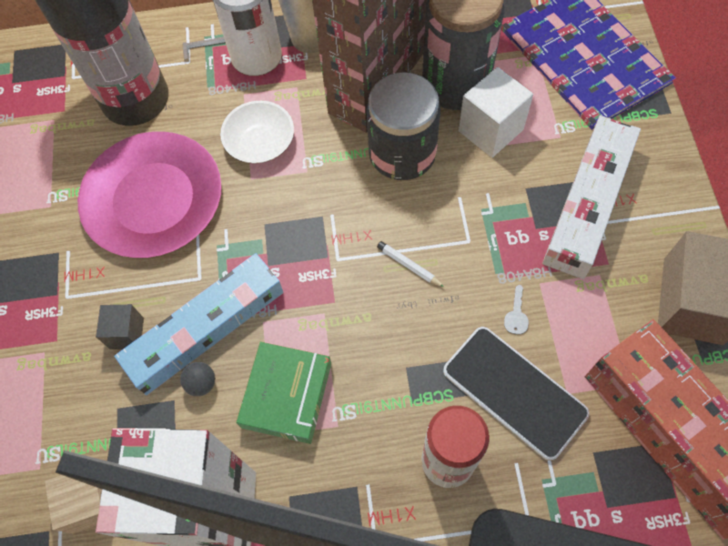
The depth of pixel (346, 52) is 0.786 metres.
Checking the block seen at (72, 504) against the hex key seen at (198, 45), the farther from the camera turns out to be the hex key.
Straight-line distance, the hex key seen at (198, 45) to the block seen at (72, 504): 0.583 metres.
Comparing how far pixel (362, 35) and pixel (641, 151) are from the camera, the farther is pixel (641, 151).
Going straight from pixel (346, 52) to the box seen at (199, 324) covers 0.327 metres.
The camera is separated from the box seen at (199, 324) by 0.778 metres.
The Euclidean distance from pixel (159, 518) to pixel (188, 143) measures 0.495 metres.
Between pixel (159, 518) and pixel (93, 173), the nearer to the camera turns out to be pixel (159, 518).
